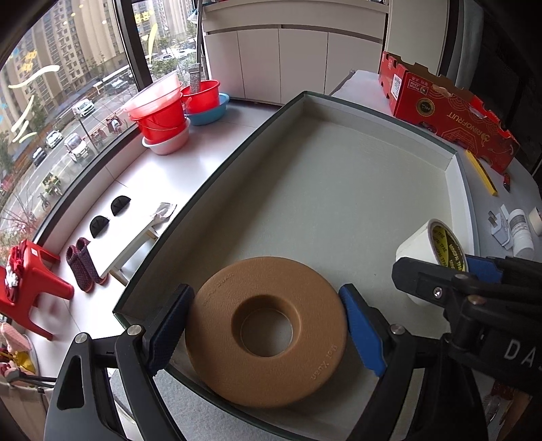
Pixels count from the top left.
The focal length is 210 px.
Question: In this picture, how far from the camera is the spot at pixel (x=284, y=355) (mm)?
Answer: Its depth is about 84 millimetres.

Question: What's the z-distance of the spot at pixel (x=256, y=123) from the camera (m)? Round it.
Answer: 1.20 metres from the camera.

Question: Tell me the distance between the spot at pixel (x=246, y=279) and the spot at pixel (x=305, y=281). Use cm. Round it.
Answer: Somewhere around 3 centimetres.

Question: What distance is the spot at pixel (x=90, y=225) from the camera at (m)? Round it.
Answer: 0.56 metres, roughly.

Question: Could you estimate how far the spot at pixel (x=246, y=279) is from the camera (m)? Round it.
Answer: The depth is 0.11 metres.

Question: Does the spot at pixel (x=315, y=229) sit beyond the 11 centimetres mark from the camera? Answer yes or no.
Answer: Yes.

